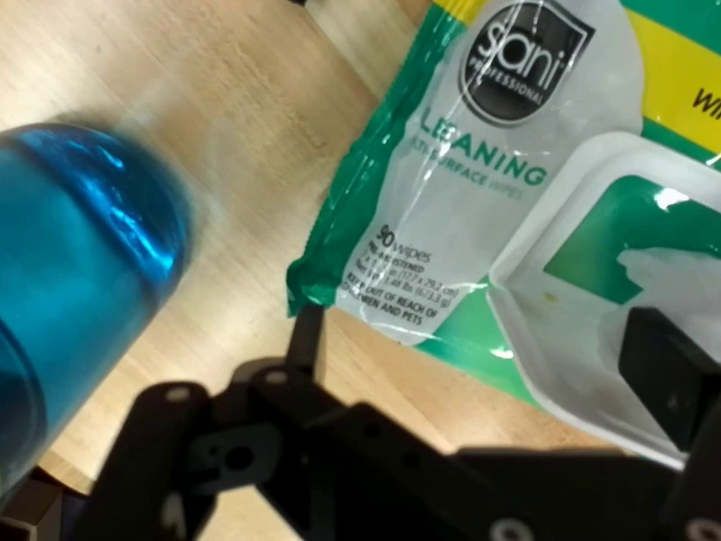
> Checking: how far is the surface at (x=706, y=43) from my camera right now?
About 14.5 centimetres
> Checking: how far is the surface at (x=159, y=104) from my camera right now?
About 22.2 centimetres
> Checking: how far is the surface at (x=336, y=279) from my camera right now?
About 18.9 centimetres
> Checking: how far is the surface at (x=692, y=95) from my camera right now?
About 15.1 centimetres
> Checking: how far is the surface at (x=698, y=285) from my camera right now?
About 16.1 centimetres
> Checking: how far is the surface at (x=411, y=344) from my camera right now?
About 19.6 centimetres
